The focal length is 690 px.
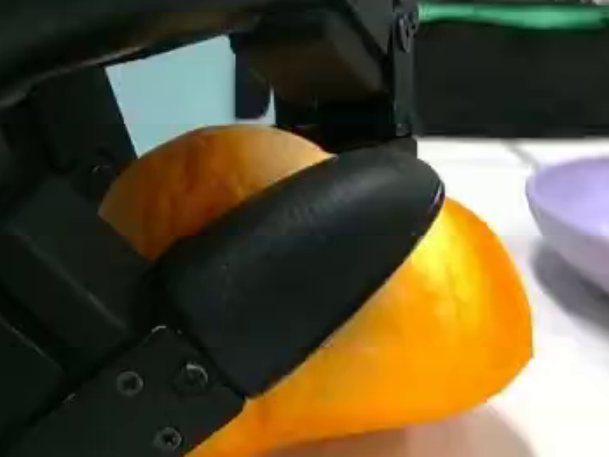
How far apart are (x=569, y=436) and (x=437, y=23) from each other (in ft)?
2.248

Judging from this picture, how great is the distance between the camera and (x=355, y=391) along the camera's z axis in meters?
0.120

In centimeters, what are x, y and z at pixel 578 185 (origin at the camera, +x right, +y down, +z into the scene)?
(11.7, -1.8, 29.0)

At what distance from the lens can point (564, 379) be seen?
0.624ft

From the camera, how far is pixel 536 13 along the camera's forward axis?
77.4 centimetres

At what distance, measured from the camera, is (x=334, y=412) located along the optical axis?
0.395ft

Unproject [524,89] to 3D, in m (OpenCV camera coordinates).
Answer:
(0.250, -0.159, 0.771)

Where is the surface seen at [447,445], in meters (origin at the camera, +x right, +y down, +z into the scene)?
(0.032, 0.049, 0.158)

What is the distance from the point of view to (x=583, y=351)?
206 mm

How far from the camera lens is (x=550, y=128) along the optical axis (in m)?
0.782

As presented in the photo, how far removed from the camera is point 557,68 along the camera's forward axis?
0.759 meters

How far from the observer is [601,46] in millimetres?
747

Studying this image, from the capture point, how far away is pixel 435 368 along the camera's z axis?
0.410ft
